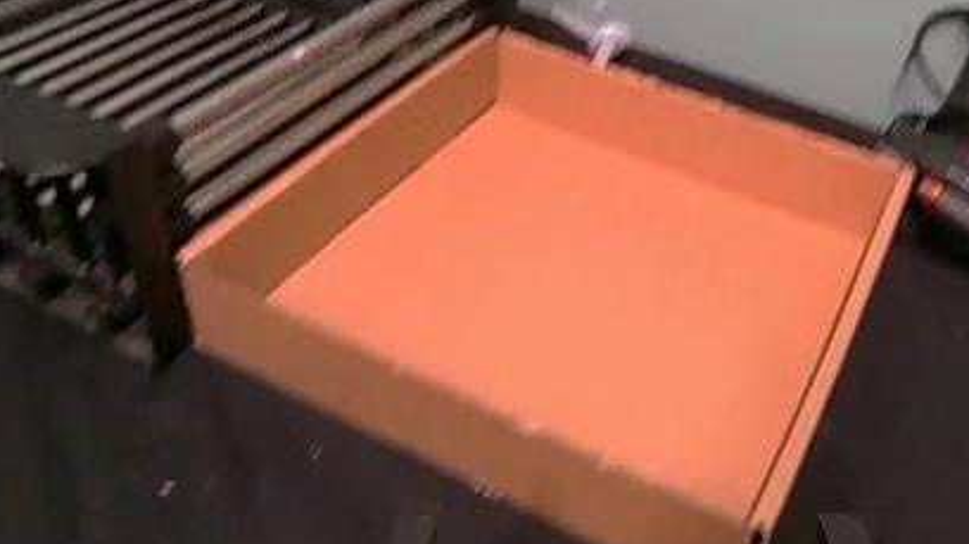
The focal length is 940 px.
In reality, the brown box is 20.0 cm wide.
